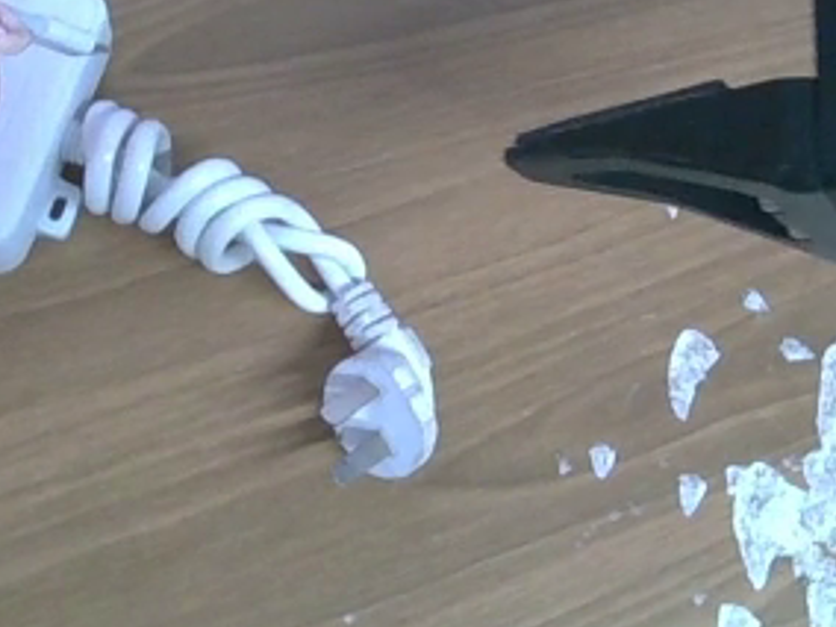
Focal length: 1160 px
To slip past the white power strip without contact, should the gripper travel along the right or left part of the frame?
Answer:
Right
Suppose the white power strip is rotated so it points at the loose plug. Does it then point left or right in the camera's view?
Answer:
Right
